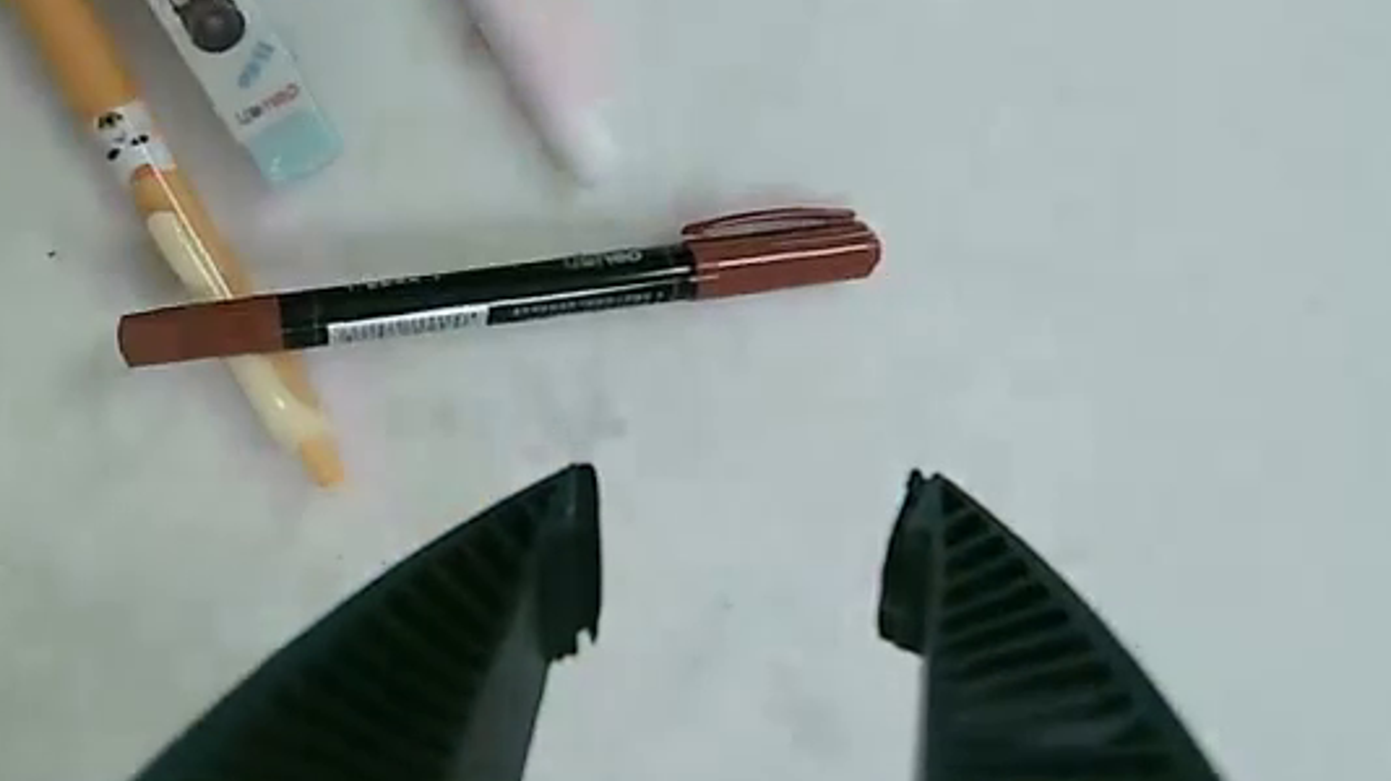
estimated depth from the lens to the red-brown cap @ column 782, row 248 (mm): 218
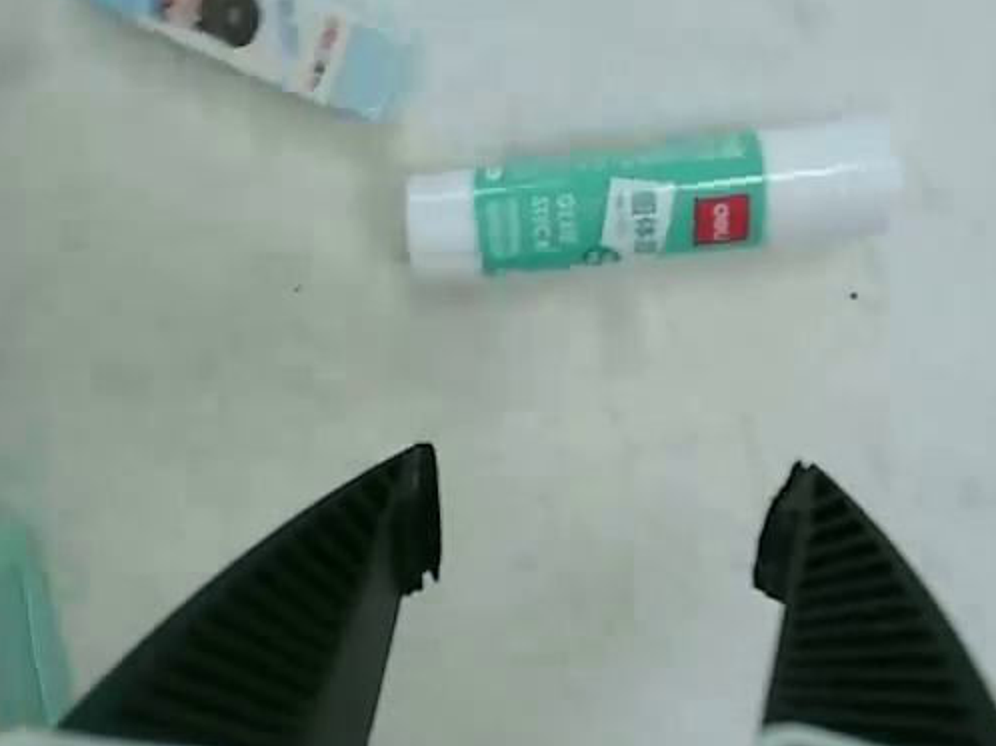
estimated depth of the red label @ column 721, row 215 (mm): 163
